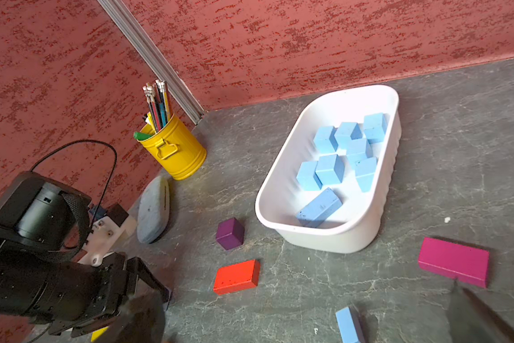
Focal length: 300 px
The Euclidean distance from the white tray at (x=345, y=233) to the paler blue cube at (x=375, y=120) measures 195 millimetres.
In camera coordinates, the paler blue cube at (x=375, y=120) has a depth of 464 millimetres.
The real-world width of the pink block at (x=450, y=259) is close to 31 millimetres.
The camera sees the white tray at (x=345, y=233) at a depth of 326 millimetres.
